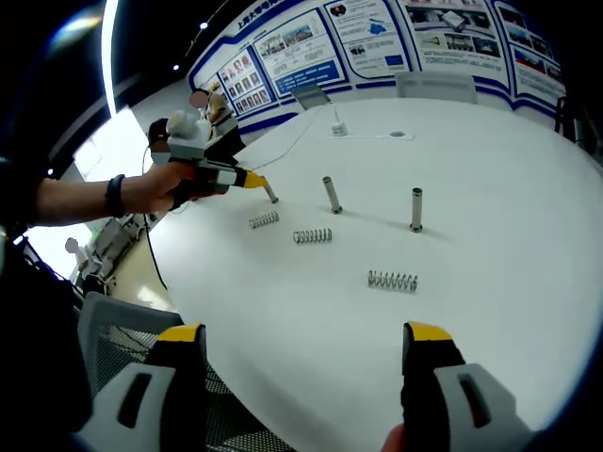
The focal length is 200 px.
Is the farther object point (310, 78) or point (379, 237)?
point (310, 78)

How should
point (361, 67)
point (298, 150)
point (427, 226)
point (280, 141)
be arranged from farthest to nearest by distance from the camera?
point (361, 67), point (280, 141), point (298, 150), point (427, 226)

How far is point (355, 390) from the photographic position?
4.91 inches

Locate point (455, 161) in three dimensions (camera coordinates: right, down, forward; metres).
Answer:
(0.287, -0.137, 0.280)

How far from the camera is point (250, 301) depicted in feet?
0.756

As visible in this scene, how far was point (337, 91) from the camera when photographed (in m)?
1.904

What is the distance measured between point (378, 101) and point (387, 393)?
1.066 m

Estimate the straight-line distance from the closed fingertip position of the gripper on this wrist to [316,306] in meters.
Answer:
0.075

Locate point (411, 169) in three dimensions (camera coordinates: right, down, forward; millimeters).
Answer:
(190, -116, 308)

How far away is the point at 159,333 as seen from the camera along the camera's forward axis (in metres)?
0.210

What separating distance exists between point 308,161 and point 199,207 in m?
0.341

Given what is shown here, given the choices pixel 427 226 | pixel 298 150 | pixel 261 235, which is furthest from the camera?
pixel 298 150

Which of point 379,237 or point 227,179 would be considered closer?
point 379,237

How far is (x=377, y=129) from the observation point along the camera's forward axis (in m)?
0.485

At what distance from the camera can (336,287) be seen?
0.206 meters

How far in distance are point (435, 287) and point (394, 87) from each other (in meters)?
2.205

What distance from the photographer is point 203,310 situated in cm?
24.3

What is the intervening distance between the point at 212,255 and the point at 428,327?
33.7 centimetres

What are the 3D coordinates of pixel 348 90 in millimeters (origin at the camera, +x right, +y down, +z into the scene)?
(493, -1650, 1826)

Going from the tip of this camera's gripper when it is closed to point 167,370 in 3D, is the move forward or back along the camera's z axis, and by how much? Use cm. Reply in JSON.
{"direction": "back", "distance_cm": 7.2}

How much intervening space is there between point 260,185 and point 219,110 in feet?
6.931

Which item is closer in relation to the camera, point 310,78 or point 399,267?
point 399,267

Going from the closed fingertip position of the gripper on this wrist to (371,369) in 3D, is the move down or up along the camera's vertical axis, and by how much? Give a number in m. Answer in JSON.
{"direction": "down", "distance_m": 0.056}

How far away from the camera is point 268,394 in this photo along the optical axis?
14.1 centimetres

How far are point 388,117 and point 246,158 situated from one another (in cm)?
53.8

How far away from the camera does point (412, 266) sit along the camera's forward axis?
0.619ft

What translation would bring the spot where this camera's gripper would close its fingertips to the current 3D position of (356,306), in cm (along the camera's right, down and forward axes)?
(4.7, 1.1, 5.7)
